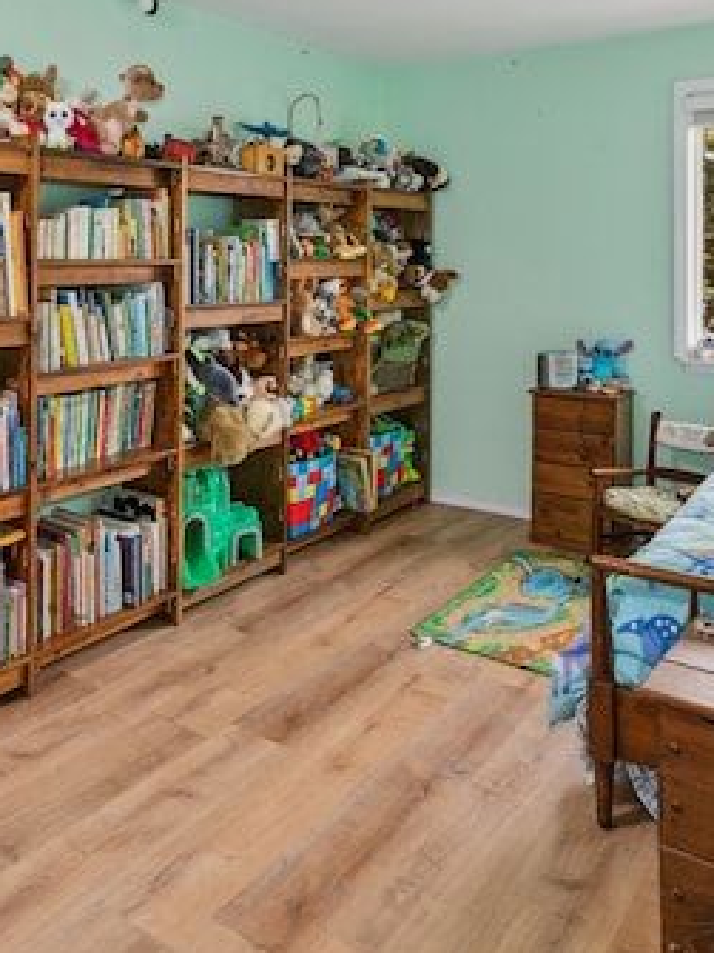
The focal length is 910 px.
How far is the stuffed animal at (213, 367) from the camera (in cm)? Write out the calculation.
Opposite edges: (186, 346), (236, 405)
Real span ≈ 30.6 cm
Span in the image = sqrt((236 - 186)^2 + (405 - 346)^2) = 77 px
Distance from the camera = focal length * real span / span in the image = 910 * 30.6 / 77 = 361.6 cm
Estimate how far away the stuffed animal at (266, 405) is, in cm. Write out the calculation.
Opposite edges: (265, 375), (265, 444)
Real span ≈ 28.4 cm
Span in the image = 444 - 375 = 69 px
Distance from the camera = focal length * real span / span in the image = 910 * 28.4 / 69 = 374.6 cm
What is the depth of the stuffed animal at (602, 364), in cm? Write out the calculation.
Opposite edges: (576, 347), (635, 347)
Real span ≈ 28.8 cm
Span in the image = 635 - 576 = 59 px
Distance from the camera = focal length * real span / span in the image = 910 * 28.8 / 59 = 444.2 cm
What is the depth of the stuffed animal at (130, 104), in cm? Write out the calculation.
Opposite edges: (159, 77), (98, 144)
Real span ≈ 31.7 cm
Span in the image = sqrt((159 - 98)^2 + (144 - 77)^2) = 91 px
Distance from the camera = focal length * real span / span in the image = 910 * 31.7 / 91 = 317.0 cm
